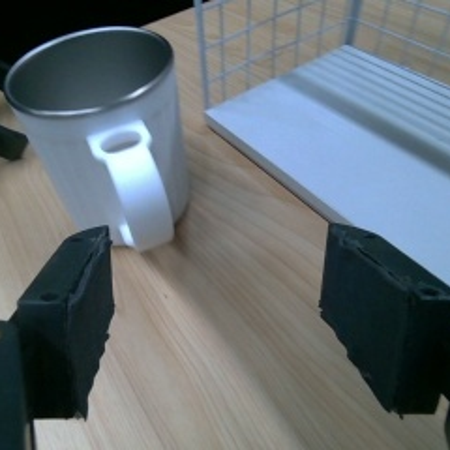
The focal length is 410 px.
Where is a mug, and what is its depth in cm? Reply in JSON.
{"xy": [90, 89], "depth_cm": 22.1}
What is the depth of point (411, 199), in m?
0.235
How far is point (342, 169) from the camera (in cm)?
25.8
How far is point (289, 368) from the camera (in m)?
0.195
